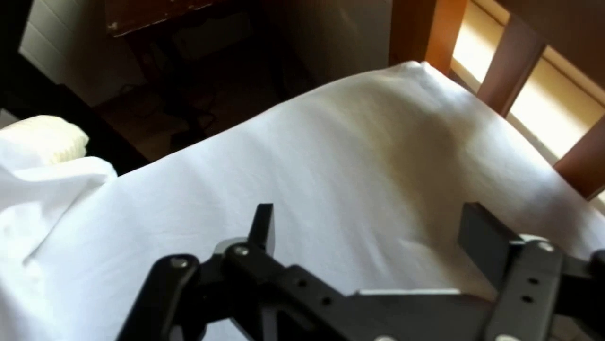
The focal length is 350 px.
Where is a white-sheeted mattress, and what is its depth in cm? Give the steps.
Position in the image: (307, 189)
Edge pixels: (57, 225), (550, 167)
Size in the image = sqrt((550 - 57)^2 + (225 - 167)^2) = 496 px
Actual size: about 37.8 cm
Depth = focal length * actual size / size in the image = 350 * 37.8 / 496 = 26.7 cm
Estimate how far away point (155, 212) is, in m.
0.274
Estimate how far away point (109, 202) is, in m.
0.286
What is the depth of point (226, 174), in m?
0.281
